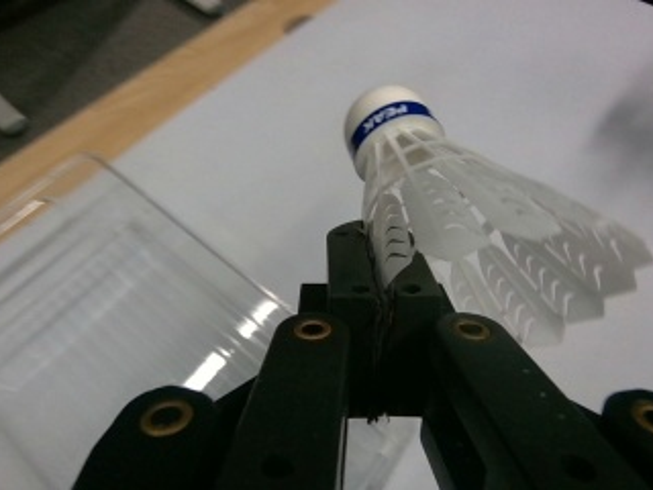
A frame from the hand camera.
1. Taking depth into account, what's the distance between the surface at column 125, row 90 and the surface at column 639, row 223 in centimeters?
about 48.1 cm
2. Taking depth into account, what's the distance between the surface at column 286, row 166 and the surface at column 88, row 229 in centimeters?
about 16.2 cm
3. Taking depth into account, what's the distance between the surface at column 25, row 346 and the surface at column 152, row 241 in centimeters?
about 10.6 cm
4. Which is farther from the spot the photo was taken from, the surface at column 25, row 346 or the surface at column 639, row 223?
the surface at column 639, row 223
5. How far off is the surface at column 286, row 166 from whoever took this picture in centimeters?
about 37.1 cm
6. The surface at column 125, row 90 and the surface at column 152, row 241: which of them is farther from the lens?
the surface at column 125, row 90
